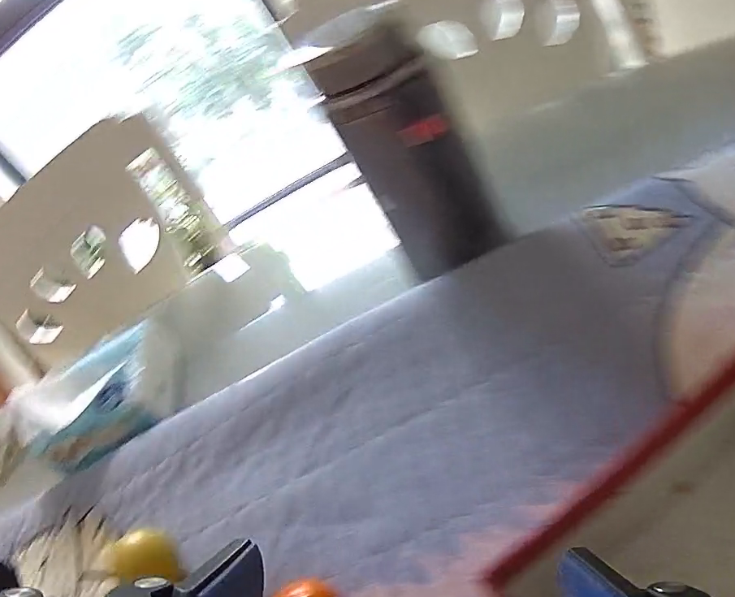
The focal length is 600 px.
[request] Point to the red-rimmed white tray, then give the depth in cm.
[reply] column 661, row 440, 20 cm
[request] Estimate, in the real 3D scene, the distance from pixel column 296, row 373 to pixel column 136, row 227. Round it.
[reply] Best guess: 37 cm.
[request] camera to the yellow apple distance pls
Round it.
[reply] 31 cm.
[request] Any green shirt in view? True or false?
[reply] False.
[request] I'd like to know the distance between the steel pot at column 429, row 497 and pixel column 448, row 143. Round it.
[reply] I can't see the steel pot here.
